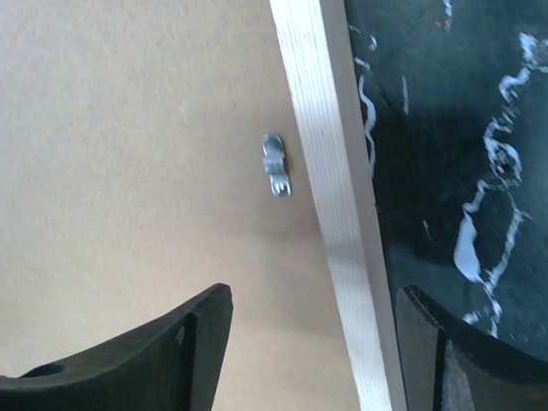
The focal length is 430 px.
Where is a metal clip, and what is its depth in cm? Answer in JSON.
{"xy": [275, 164], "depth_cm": 16.1}
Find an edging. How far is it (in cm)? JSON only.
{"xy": [334, 198], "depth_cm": 14.9}
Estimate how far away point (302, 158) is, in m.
0.157
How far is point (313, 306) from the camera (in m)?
0.194
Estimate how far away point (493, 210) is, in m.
0.149
